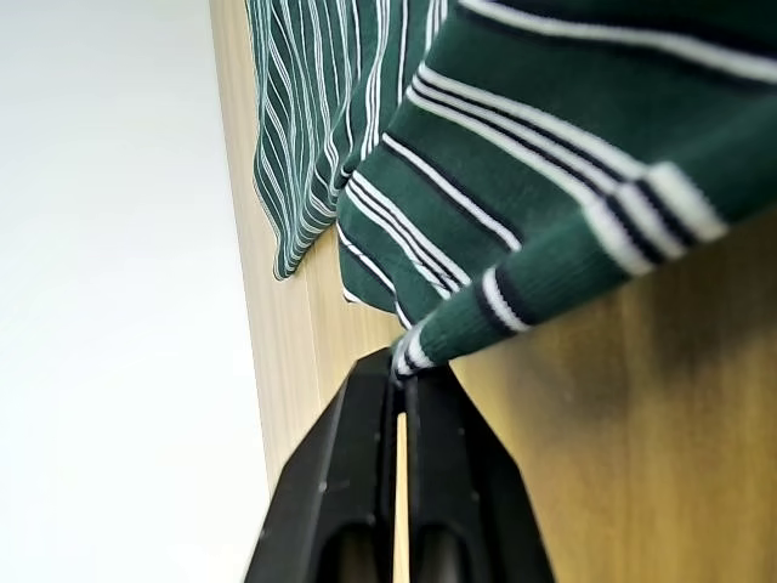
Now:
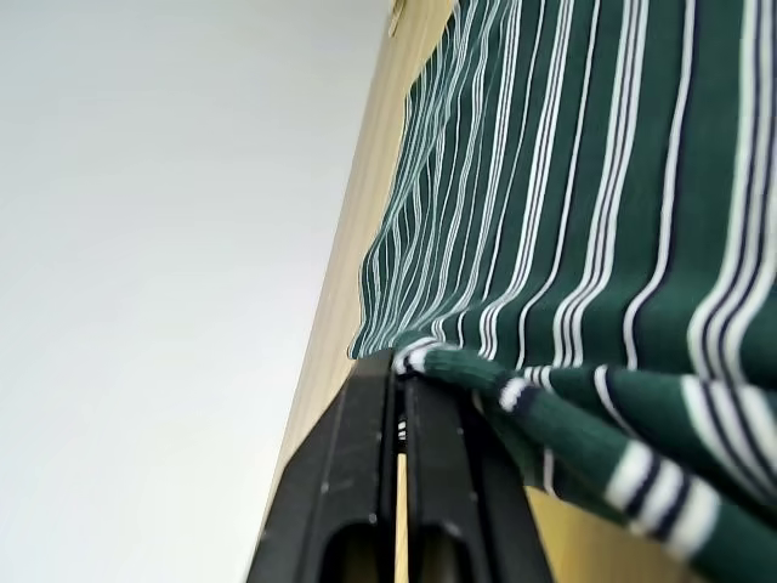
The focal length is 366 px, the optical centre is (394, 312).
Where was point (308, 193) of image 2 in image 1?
[175, 143]
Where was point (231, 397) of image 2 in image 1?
[177, 382]
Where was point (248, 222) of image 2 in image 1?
[117, 194]
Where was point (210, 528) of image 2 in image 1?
[209, 508]
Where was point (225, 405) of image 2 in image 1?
[174, 391]
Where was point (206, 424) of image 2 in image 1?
[162, 416]
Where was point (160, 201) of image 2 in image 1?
[5, 199]
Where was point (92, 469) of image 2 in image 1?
[58, 500]
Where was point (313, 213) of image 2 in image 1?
[189, 163]
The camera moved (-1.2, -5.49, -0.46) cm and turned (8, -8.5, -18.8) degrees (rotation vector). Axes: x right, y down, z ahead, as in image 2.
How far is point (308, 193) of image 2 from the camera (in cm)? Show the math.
In image 1: (175, 143)
Lens distortion: small
Corrected for the turn = (175, 143) rotated by (-8, 8.5, 18.8) degrees = (302, 164)
Shift in y = 164 - 193 = -29 px
Pixels from centre = 164 - 312 = -148 px
Depth = (focal length * move down - pixels from centre * move ahead) / shift = (366 * (-5.49) - (-148) * (-0.46)) / (-29) = (-2009.34 - 68.08) / (-29) = -2077.42 / (-29) = 71.6 cm
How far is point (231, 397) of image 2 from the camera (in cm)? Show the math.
In image 1: (177, 382)
Lens distortion: small
Corrected for the turn = (177, 382) rotated by (-8, 8.5, 18.8) degrees = (222, 366)
Shift in y = 366 - 397 = -31 px
Pixels from centre = 366 - 312 = 54 px
Depth = (focal length * move down - pixels from centre * move ahead) / shift = (366 * (-5.49) - 54 * (-0.46)) / (-31) = (-2009.34 - (-24.84)) / (-31) = -1984.5 / (-31) = 64.0 cm
